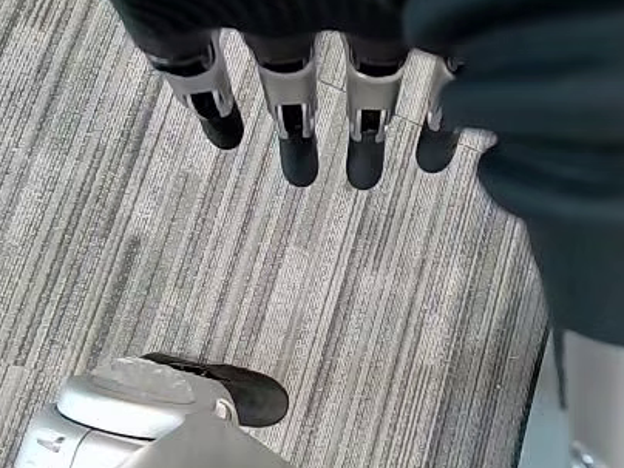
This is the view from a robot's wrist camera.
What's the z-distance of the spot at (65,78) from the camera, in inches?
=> around 24.2 inches
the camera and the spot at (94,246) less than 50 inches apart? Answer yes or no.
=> yes
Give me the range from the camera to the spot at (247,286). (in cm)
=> around 59.7 centimetres
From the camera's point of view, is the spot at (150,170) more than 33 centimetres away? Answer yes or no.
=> yes
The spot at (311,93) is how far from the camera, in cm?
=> around 16.0 centimetres
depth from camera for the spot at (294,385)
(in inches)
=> around 22.8 inches
